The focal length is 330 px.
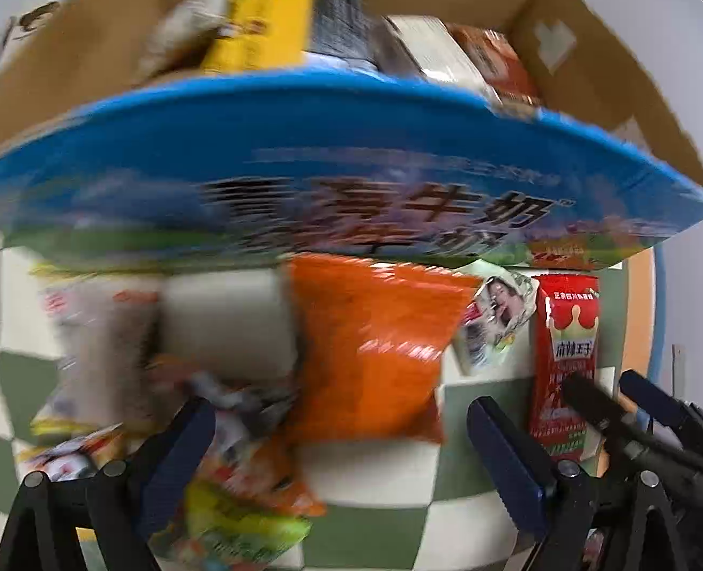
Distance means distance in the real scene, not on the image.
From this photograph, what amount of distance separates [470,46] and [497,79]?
3.5 cm

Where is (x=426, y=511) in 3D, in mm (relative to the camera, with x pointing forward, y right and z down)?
(164, 47, 136)

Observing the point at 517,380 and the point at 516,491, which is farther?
the point at 517,380

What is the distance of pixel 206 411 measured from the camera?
9.6 centimetres

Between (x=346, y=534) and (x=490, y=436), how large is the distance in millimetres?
132

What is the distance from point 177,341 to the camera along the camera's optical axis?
154 millimetres

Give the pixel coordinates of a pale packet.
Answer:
(96,348)

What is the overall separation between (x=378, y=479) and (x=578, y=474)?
0.417 ft

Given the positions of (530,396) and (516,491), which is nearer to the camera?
(516,491)

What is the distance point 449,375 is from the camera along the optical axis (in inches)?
6.67

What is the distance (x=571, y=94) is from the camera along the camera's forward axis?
168 millimetres

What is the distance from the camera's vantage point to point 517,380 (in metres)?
0.172

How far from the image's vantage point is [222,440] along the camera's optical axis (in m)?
0.134

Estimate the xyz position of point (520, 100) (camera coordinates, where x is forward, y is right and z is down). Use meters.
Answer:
(0.190, 0.122, -0.135)

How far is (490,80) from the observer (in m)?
0.186

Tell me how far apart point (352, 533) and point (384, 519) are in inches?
0.86

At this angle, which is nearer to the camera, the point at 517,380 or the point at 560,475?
the point at 560,475

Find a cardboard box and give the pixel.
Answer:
[133, 155]

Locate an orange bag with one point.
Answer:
[364, 348]

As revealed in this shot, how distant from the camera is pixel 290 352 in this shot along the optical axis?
160mm
